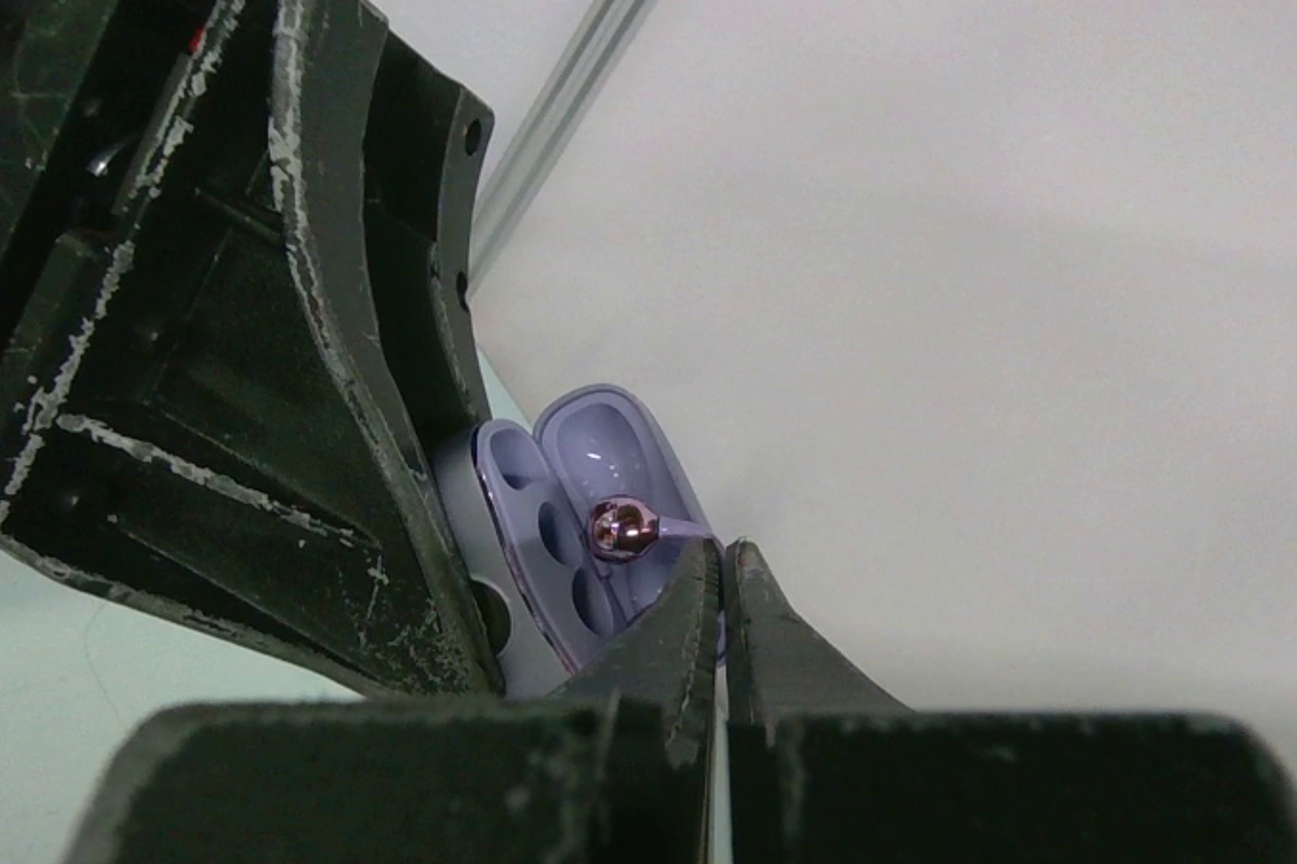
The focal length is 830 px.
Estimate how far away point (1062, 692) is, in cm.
56.1
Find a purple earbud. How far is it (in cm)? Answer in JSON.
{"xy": [625, 525], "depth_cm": 14.8}
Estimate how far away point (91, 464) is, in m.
0.130
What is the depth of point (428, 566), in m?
0.140
